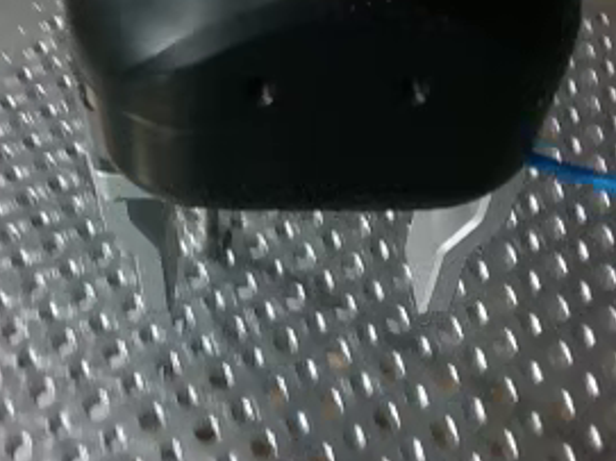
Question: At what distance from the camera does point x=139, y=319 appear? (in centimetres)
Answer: About 25.8 cm.

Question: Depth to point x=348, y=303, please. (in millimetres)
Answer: That's 272 mm.

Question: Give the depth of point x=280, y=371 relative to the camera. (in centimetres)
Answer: Estimated at 25.1 cm.

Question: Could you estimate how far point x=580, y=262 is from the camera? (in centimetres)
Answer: About 29.4 cm from the camera.

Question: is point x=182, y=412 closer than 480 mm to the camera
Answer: Yes

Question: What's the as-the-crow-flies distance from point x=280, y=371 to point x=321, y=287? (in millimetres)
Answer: I get 41 mm.

